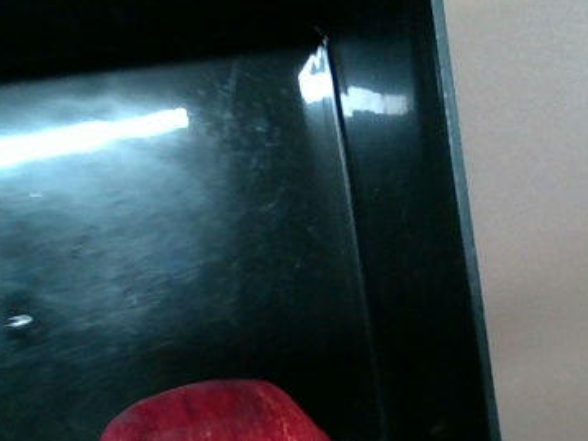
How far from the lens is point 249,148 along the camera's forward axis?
0.936 ft

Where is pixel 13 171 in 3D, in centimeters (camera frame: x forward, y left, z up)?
(26.7, 11.9, 2.1)

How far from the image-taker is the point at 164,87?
27.9cm

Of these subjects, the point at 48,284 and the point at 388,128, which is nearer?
the point at 388,128

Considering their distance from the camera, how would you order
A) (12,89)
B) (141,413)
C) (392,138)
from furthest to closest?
(12,89) > (392,138) > (141,413)

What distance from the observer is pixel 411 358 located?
251 millimetres

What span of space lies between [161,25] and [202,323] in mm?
126

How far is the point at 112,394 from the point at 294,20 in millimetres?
182

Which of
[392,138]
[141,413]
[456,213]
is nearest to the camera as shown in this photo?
[141,413]

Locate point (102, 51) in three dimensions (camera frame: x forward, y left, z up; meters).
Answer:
(0.272, 0.081, 0.071)

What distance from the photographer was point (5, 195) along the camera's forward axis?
0.873 feet

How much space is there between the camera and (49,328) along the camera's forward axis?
10.55 inches

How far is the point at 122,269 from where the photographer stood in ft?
0.898

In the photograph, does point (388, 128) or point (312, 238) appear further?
point (312, 238)

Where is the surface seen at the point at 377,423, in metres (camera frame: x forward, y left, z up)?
(0.291, -0.039, -0.095)

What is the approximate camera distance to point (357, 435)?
0.951ft

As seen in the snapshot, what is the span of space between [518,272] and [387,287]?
7.7 cm

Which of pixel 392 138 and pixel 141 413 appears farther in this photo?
pixel 392 138

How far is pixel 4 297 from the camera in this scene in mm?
266

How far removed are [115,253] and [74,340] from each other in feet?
0.138

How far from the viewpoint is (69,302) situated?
270 mm

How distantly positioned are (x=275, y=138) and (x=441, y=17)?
0.108m
